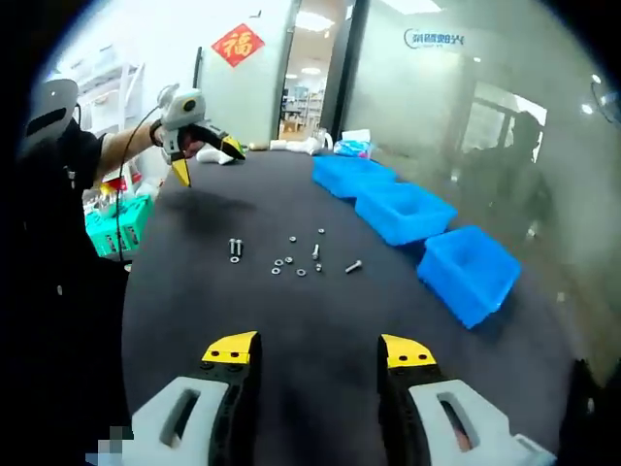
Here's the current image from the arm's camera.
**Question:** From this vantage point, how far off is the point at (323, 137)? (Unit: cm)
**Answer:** 72.3 centimeters

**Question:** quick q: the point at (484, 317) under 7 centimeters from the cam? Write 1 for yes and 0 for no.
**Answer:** 0

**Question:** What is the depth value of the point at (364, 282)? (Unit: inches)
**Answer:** 8.8 inches

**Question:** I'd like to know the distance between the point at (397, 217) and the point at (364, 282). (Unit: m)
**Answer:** 0.101 meters

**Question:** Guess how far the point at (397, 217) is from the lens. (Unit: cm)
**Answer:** 26.1 centimeters

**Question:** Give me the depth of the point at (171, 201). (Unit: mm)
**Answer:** 307 millimeters

